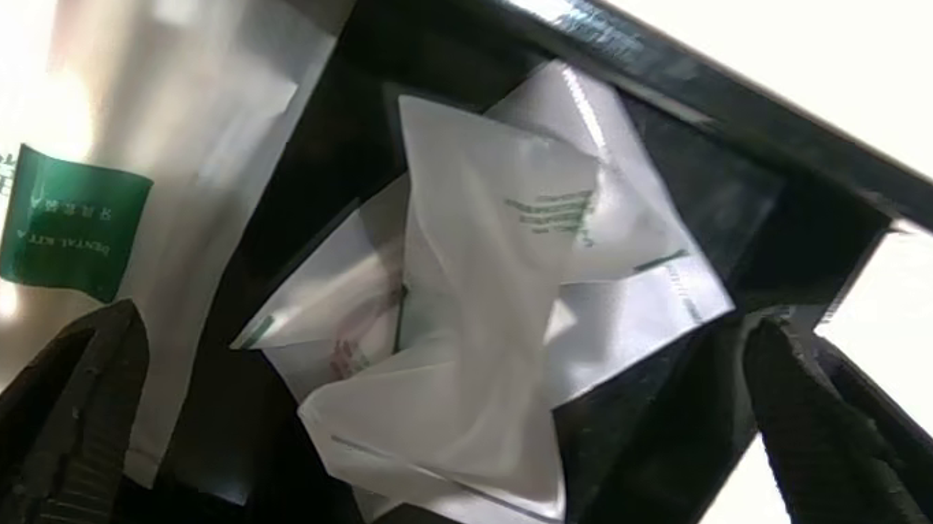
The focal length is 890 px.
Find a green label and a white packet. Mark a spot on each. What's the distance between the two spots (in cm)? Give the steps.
Green label: at (73, 219), depth ≈ 18.0 cm
White packet: at (431, 431), depth ≈ 18.3 cm
Gap across the image ≈ 8.5 cm
Depth gap = 18.3 - 18.0 = 0.3 cm
Distance = √(gap across the image² + depth gap²) = √(8.5² + 0.3²) = 8.5 cm
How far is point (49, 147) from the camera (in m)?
0.173
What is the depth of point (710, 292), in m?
0.197
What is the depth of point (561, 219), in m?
0.179
